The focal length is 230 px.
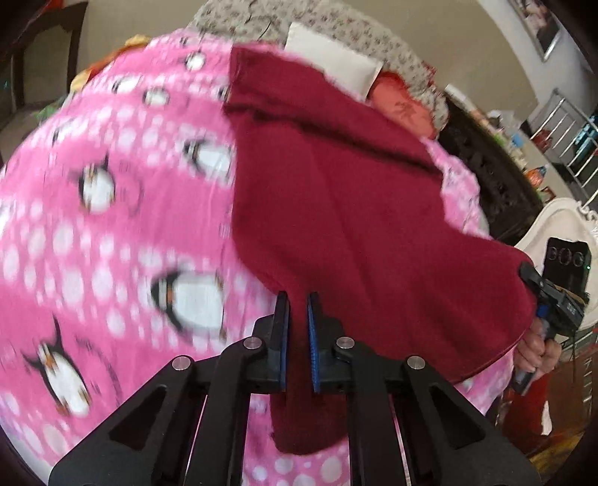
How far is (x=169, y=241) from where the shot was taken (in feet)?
0.500

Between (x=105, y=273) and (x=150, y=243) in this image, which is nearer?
(x=105, y=273)

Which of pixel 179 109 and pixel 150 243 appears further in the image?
pixel 179 109

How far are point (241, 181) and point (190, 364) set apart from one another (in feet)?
0.547

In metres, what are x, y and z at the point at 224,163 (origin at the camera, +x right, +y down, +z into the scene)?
(-0.071, -0.081, 0.212)

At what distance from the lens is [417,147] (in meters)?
0.346

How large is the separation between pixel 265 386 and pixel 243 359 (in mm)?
12

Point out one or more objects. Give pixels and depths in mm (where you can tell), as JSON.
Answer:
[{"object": "dark red fleece garment", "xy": [336, 209], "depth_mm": 235}, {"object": "pink penguin-print blanket", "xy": [93, 232]}, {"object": "white pillow", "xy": [333, 69], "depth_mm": 657}]

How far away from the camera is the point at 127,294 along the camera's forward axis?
12.1cm

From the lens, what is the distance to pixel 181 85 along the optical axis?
23.4 centimetres

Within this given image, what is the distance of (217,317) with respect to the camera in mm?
148

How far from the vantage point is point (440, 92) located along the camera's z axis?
898 millimetres

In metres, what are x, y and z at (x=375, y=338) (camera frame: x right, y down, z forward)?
(0.072, 0.085, 0.190)

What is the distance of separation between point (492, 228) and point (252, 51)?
1.232m

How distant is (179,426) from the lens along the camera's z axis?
45 mm

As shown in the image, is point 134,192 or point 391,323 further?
point 391,323

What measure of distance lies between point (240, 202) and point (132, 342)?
13.7 centimetres

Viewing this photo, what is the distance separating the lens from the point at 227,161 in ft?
0.702
